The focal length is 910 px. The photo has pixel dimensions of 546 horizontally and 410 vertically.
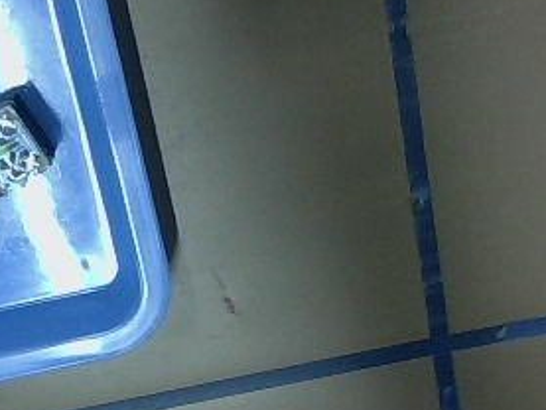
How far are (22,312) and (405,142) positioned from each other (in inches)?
7.95

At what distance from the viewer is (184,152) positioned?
0.430 m

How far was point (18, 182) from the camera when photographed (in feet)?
1.297

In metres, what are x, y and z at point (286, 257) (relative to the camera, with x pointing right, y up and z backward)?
(0.007, -0.026, -0.453)

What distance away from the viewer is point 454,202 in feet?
1.491

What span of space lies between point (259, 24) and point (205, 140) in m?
0.060

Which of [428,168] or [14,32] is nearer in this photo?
[14,32]

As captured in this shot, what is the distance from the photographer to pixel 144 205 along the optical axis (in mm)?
406

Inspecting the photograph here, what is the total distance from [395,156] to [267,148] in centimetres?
6.2

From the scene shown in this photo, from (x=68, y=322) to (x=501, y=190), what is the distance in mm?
220

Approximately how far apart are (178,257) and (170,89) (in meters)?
0.083

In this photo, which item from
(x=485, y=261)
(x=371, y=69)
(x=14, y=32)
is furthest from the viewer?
(x=485, y=261)

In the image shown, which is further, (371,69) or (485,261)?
(485,261)

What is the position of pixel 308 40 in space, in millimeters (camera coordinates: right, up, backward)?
(16, 76, -421)

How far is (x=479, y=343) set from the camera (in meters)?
0.481

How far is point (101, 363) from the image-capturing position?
45.9 cm

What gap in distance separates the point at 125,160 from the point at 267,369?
139mm

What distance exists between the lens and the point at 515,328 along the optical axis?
480mm

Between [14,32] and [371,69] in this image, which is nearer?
[14,32]

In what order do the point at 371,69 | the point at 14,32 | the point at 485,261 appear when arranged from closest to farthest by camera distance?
the point at 14,32 → the point at 371,69 → the point at 485,261

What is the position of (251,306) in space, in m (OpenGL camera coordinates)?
(-0.011, -0.051, -0.459)

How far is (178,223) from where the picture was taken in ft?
1.447

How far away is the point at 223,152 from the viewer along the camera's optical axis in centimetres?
43.3
